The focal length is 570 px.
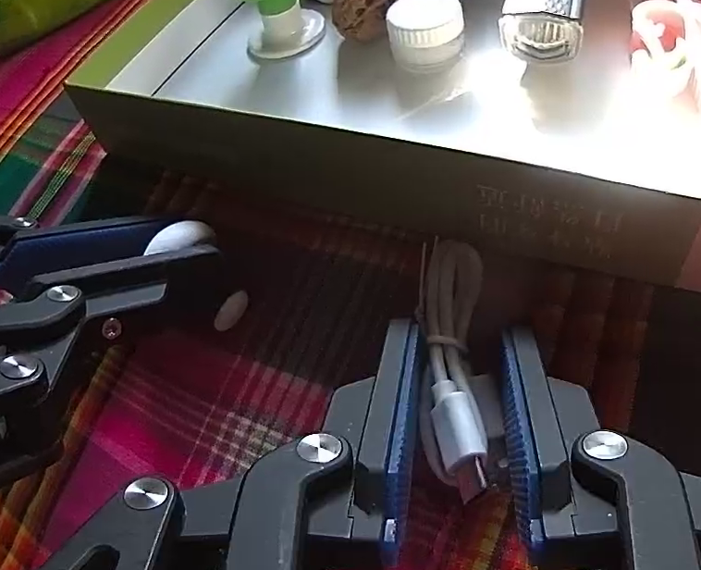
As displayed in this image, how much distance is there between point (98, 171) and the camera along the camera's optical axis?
20.4cm

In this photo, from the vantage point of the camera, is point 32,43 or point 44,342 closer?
point 44,342

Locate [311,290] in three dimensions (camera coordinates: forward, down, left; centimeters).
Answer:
(15.3, 0.1, 1.1)

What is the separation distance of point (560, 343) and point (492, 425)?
34 mm

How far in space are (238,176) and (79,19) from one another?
221 mm

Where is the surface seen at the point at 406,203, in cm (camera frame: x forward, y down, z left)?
(14.1, -2.0, -1.4)

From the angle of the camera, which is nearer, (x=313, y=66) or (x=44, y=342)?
(x=44, y=342)

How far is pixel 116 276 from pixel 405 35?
0.120 m

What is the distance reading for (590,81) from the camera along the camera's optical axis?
6.57 inches

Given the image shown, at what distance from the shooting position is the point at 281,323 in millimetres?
150

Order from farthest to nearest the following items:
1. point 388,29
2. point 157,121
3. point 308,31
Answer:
1. point 308,31
2. point 388,29
3. point 157,121

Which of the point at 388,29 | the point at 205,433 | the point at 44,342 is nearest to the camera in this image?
the point at 44,342

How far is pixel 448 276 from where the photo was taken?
0.137 m

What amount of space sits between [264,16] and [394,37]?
0.192ft

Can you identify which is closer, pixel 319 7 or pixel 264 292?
pixel 264 292

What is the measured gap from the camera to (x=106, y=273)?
0.398ft

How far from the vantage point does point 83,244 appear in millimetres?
142

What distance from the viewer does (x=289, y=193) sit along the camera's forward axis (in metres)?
0.163

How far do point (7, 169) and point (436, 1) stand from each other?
20.2 centimetres

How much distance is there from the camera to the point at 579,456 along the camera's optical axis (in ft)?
0.250

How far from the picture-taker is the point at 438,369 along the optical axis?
4.62 inches

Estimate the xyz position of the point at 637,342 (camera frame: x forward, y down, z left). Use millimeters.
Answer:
(122, 15, -67)

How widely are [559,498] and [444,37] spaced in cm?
15.2
